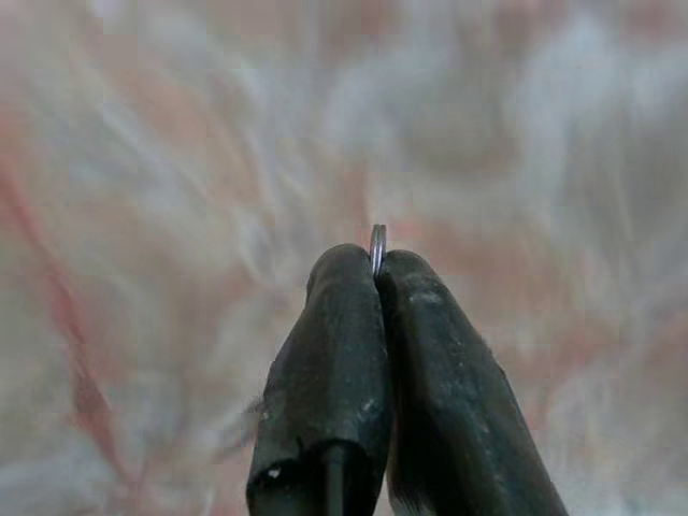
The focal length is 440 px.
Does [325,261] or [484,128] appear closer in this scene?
[325,261]

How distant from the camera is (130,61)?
0.16 metres

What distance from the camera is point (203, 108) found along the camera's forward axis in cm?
17.2

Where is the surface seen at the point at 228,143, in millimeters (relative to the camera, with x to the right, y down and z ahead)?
(-49, -45, 184)

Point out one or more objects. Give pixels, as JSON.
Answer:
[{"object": "thin metal key ring", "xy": [377, 241]}]

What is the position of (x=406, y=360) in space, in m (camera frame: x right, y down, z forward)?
(0.009, 0.016, 0.062)

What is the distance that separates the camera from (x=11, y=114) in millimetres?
159

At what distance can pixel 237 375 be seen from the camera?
27.5cm

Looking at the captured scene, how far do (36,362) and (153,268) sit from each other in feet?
0.31

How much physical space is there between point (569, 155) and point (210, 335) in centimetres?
21.6

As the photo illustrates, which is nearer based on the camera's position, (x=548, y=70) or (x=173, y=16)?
(x=173, y=16)

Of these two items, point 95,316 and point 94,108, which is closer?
point 94,108

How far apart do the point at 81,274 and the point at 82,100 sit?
87 millimetres

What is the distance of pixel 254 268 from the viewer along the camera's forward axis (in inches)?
8.88

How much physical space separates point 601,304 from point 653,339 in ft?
0.30

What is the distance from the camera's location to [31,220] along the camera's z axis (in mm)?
187

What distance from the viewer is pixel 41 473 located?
29.6 centimetres

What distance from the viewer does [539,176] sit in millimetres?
225
